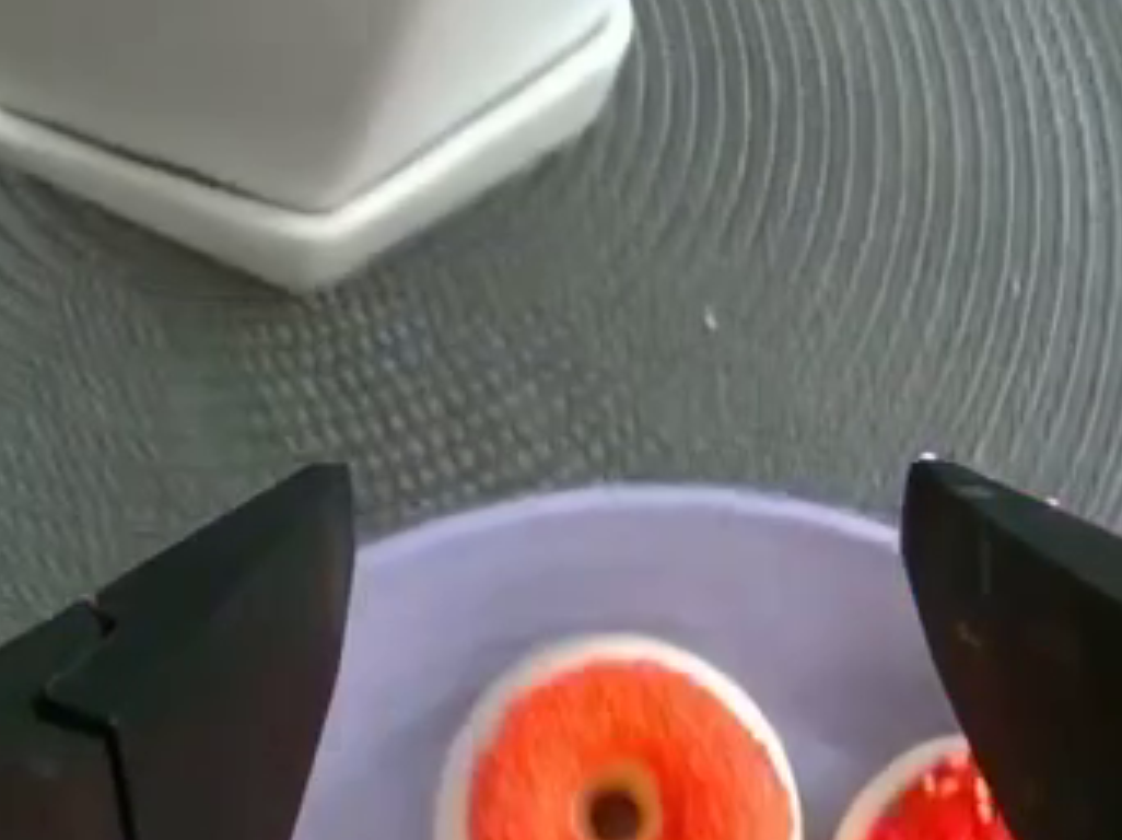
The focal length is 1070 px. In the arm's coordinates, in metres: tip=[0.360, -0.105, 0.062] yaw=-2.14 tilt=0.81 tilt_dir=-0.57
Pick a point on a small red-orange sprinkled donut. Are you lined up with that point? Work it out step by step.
Small red-orange sprinkled donut: pixel (615, 795)
Spot straight below the gripper: (603, 615)
Error right in the image ≈ 0.001 m
Error up in the image ≈ -0.026 m
Image right, in the arm's axes = (cos(yaw), sin(yaw)) = (cos(-2.14), sin(-2.14)) = (-0.539, -0.842)
Image up, in the arm's axes = (-sin(yaw), cos(yaw)) = (0.842, -0.539)
Move = error right * image right + error up * image up = 0.001 * (-0.539, -0.842) + (-0.026) * (0.842, -0.539) = (-0.022, 0.013) m
Goal = tip + move = (0.360, -0.105) + (-0.022, 0.013) = (0.338, -0.092) m
Distance to move = sqrt((-0.022)^2 + 0.013^2) = 0.026 m
Lined up (within 0.02 m)? 0.026 >= 0.02, so no
